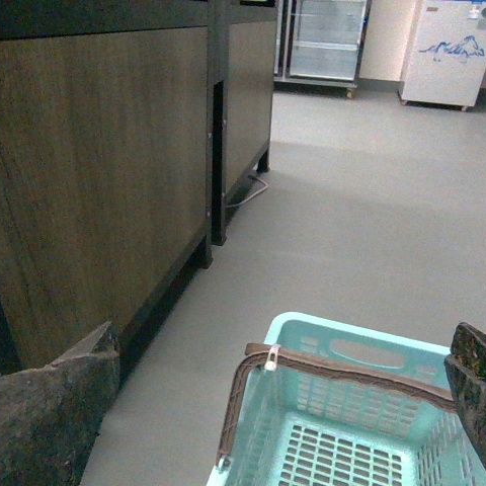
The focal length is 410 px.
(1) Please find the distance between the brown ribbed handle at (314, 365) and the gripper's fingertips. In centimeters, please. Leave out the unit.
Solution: 29.5
